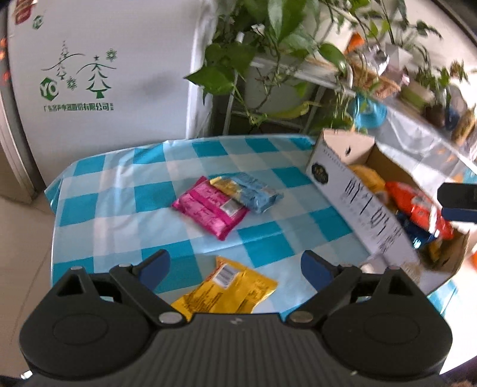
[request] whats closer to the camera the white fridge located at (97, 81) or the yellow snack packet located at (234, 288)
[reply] The yellow snack packet.
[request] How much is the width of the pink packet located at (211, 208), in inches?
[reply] Just about 2.9 in.
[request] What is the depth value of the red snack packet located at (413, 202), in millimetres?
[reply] Maybe 207 mm.
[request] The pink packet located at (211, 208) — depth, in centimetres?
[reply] It's 26.3 cm away.
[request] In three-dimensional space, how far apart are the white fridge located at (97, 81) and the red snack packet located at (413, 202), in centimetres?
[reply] It comes to 53.4 cm.
